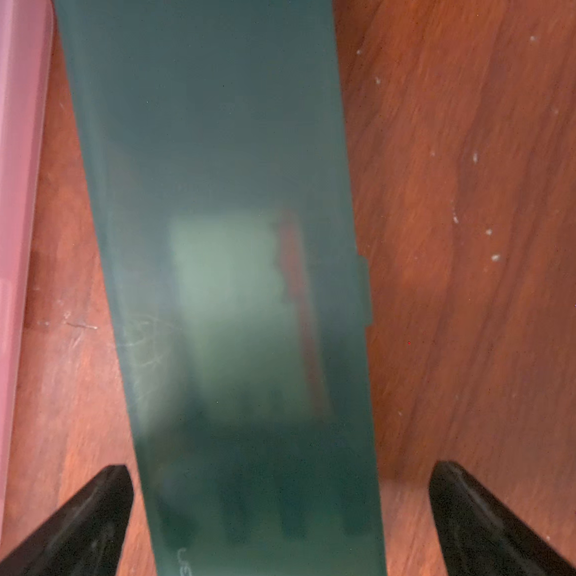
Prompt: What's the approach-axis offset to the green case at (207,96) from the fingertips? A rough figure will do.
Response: ~42 mm

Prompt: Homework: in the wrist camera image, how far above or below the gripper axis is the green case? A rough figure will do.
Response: up 92 mm

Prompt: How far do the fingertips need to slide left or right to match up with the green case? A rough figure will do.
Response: left 22 mm

